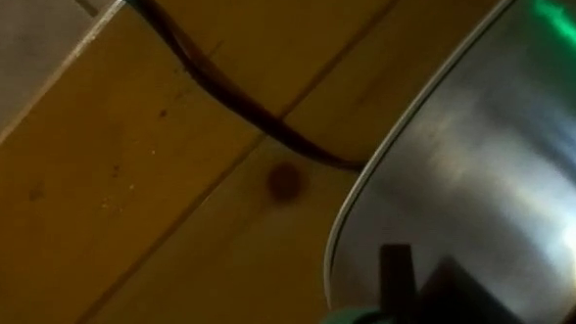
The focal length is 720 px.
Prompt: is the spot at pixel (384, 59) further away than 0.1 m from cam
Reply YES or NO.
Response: YES.

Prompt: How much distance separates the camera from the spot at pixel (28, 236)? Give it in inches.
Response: Along the camera's viewing axis, the spot at pixel (28, 236) is 13.6 in out.

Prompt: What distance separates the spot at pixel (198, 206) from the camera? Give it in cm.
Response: The spot at pixel (198, 206) sits 33.1 cm from the camera.

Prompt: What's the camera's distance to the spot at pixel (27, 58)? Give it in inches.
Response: Along the camera's viewing axis, the spot at pixel (27, 58) is 47.1 in out.

